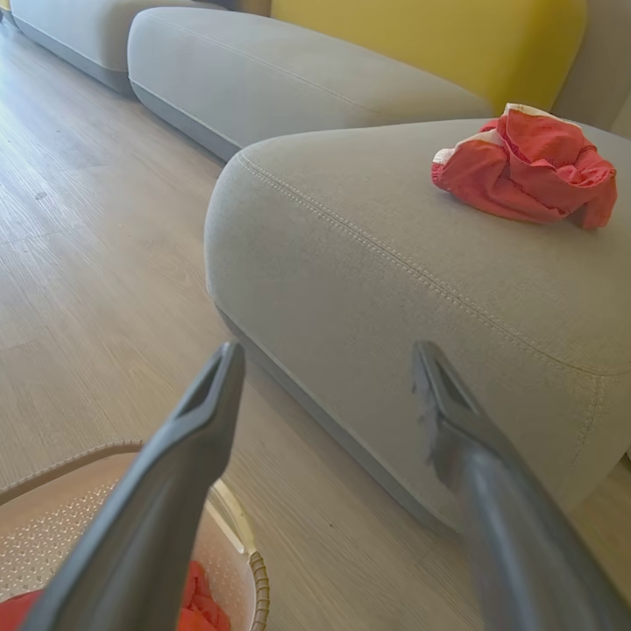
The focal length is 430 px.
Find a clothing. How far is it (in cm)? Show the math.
Position in the image: (528, 172)
Opposite edges: (458, 142), (616, 195)
Span in pixels = sqrt((616 - 458)**2 + (195 - 142)**2) = 167 px
Real span ~ 17.7 cm
Distance from the camera = focal length * real span / span in pixels = 430 * 17.7 / 167 = 45.6 cm
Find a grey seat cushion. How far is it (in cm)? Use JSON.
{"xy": [263, 80], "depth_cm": 105.5}
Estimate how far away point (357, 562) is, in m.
0.52
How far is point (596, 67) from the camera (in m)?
1.27
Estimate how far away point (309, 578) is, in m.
0.50
